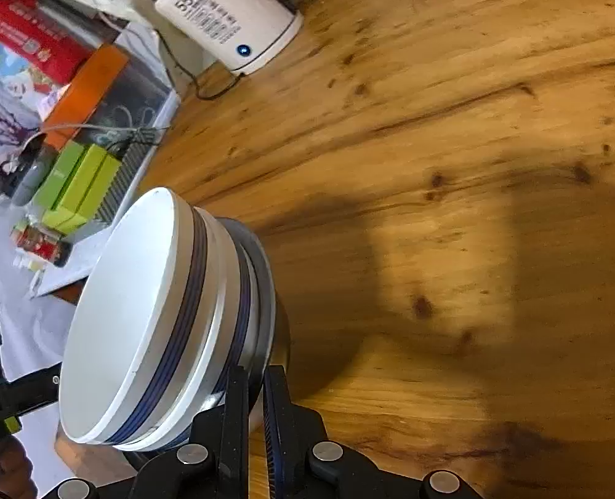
Operator: Estimate the distance between the camera and the table at pixel (491,168).
Robot: Around 19.6 cm
Operator: Depth to point (548,283), please.
Robot: Around 14.9 cm
Operator: Which object has the greater depth, point (416,481) or point (514,319)?
Robot: Point (514,319)
Operator: What is the direct line distance between point (416,481) and the table at pixel (491,168)?
Robot: Around 17.8 cm
Operator: Between point (129,227) and point (331,259), which is nearer the lens?
Robot: Point (129,227)
Operator: Let me check the distance from point (129,227) to point (331,259).
Robot: Around 12.9 cm
